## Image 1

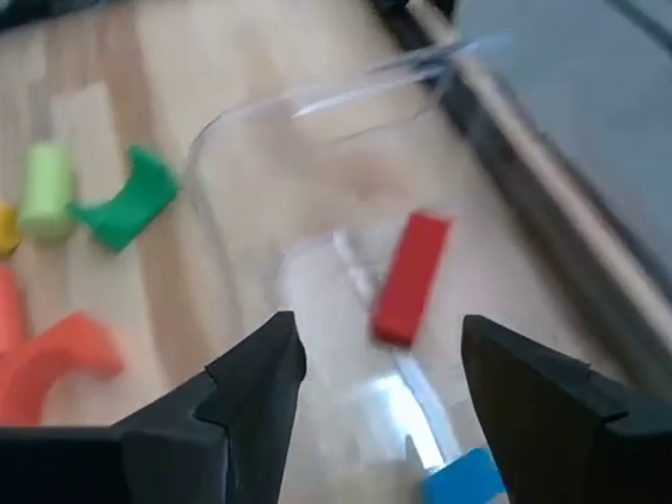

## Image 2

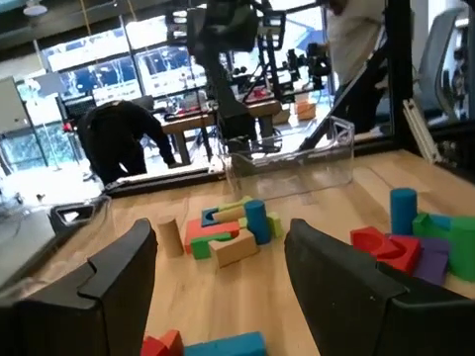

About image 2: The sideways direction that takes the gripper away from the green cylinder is left.
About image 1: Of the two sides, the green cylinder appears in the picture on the left.
